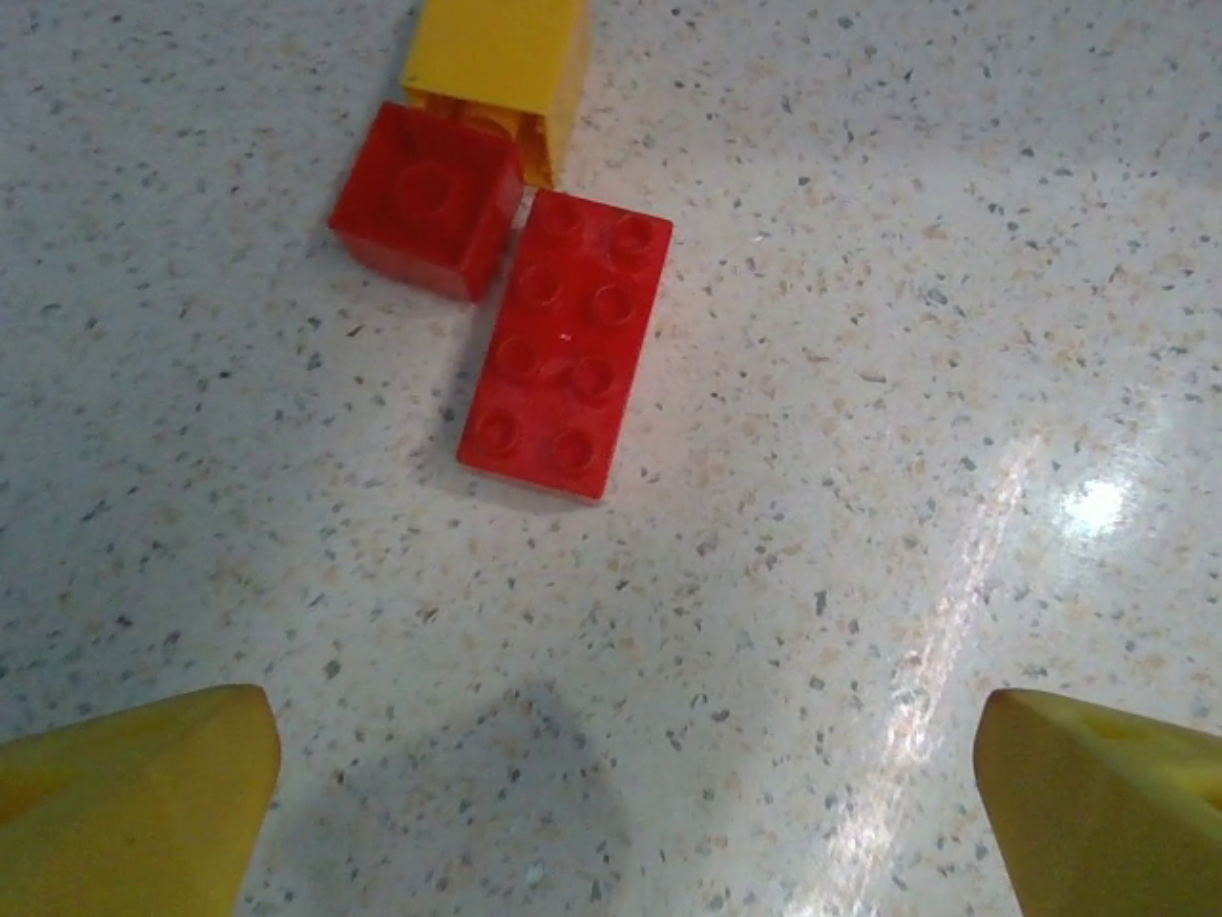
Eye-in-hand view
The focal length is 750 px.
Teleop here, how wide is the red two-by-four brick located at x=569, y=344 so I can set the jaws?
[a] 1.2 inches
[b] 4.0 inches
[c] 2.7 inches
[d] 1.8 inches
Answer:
a
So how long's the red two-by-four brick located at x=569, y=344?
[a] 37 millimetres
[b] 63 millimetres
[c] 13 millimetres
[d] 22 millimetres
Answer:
b
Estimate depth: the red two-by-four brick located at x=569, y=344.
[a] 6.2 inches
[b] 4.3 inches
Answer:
a
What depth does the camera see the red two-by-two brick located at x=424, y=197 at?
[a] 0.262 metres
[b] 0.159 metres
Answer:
b
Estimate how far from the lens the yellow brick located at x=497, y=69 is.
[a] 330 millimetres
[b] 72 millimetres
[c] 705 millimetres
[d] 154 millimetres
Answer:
d
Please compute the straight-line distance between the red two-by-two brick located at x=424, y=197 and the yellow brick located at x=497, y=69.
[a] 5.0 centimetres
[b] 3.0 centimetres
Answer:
b
